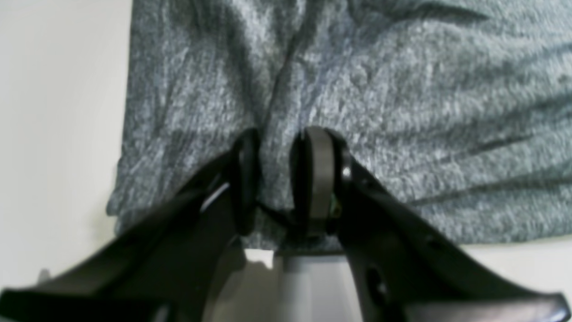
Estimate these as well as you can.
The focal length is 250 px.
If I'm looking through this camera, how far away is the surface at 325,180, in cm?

The surface at 325,180 sits about 8.5 cm away.

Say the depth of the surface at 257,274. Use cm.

About 11.3 cm from the camera.

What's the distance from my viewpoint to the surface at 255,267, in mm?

The depth is 113 mm.

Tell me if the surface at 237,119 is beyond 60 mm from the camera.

yes

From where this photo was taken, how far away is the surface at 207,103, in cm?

That's 12.6 cm.

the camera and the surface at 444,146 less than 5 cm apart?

no

